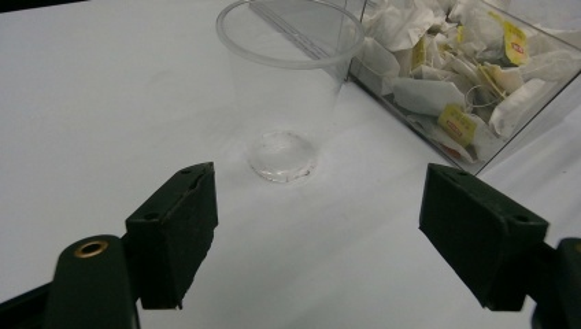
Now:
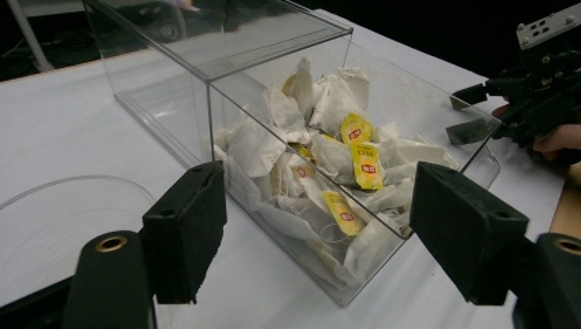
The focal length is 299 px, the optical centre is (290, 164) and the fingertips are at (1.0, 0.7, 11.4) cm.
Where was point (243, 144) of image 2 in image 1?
[386, 26]
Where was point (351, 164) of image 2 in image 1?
[502, 39]
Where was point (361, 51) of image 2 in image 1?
out of view
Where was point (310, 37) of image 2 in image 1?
out of view
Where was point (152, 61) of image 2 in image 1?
out of view
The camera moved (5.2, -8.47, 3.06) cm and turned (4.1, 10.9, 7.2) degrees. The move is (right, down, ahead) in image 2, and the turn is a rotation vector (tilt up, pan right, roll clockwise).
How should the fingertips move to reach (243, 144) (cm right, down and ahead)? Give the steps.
In image 1: (386, 26)
Lens distortion: small
Without the rotation = (386, 26) rotated by (-4.1, -10.9, -7.2) degrees = (309, 49)
Shift in y = 49 − 144 = -95 px
Pixels from centre = 49 − 164 = -115 px
Depth = (focal length × move down − pixels from centre × move ahead) ÷ shift = (299 × (-8.47) − (-115) × 3.06) ÷ (-95) = (-2532.53 − (-351.9)) ÷ (-95) = -2180.63 ÷ (-95) = 23.0 cm
Right of the camera = (x − centre x) × depth ÷ focal length = (243 − 290) × 23.0 ÷ 299 = -3.6 cm
Down from the camera = (y − centre y) × depth ÷ focal length = (144 − 164) × 23.0 ÷ 299 = -1.5 cm
From the fingertips = (right, down, depth) − fingertips = (-3.6, -1.5, 23.0) − (1.0, 0.7, 11.4) = (-4.6, -2.2, 11.6) cm
If I closed now, would that point be between the fingertips? no
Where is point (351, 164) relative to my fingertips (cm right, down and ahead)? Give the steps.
In image 1: (502, 39)
Lens distortion: small
Without the rotation = (502, 39) rotated by (-4.1, -10.9, -7.2) degrees = (408, 55)
Shift in y = 55 − 164 = -109 px
Pixels from centre = 55 − 164 = -109 px
Depth = (focal length × move down − pixels from centre × move ahead) ÷ shift = (299 × (-8.47) − (-109) × 3.06) ÷ (-109) = (-2532.53 − (-333.54)) ÷ (-109) = -2198.99 ÷ (-109) = 20.2 cm
Right of the camera = (x − centre x) × depth ÷ focal length = (351 − 290) × 20.2 ÷ 299 = 4.1 cm
Down from the camera = (y − centre y) × depth ÷ focal length = (164 − 164) × 20.2 ÷ 299 = 0.0 cm
From the fingertips = (right, down, depth) − fingertips = (4.1, 0.0, 20.2) − (1.0, 0.7, 11.4) = (3.1, -0.7, 8.8) cm
If I closed now, would that point be between the fingertips? no
